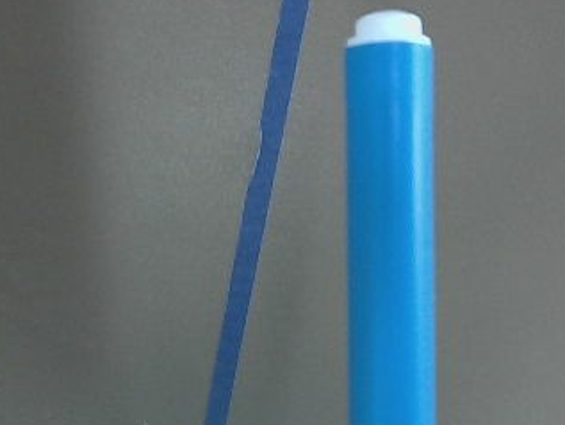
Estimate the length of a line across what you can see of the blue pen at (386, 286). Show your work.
True span ≈ 1.3 cm
Opposite edges: (348, 287), (434, 286)
Span in the image = √((434 − 348)² + (287 − 286)²) = 86 px
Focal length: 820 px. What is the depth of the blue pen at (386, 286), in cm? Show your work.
Distance = focal length × true span ÷ span in the image = 820 × 1.3 ÷ 86 = 12.4 cm
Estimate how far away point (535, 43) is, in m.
0.319
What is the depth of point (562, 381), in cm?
38.6
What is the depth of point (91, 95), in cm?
31.8
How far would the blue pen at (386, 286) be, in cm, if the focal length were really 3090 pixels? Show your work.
Distance = focal length × true span ÷ span in the image = 3090 × 1.3 ÷ 86 = 46.7 cm
